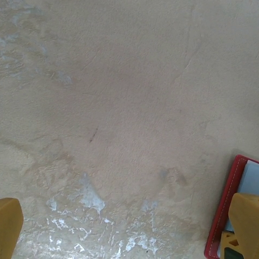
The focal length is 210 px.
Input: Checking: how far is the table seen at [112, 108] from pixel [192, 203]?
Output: 118 mm.
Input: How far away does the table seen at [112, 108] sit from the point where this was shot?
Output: 181 mm.
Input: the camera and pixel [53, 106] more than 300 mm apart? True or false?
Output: False.
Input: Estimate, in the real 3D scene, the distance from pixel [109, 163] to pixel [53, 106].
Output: 66 mm.
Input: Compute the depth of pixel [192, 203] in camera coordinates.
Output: 202 mm.
